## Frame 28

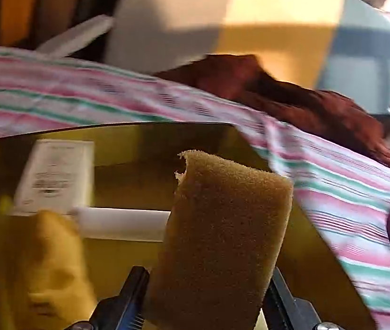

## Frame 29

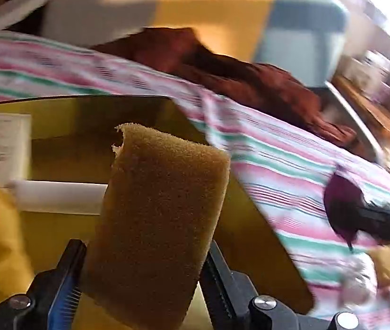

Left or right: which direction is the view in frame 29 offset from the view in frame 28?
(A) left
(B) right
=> (B) right
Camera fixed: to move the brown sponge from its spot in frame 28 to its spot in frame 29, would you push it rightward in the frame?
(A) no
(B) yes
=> (A) no
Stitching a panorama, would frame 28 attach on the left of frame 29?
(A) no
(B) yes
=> (B) yes
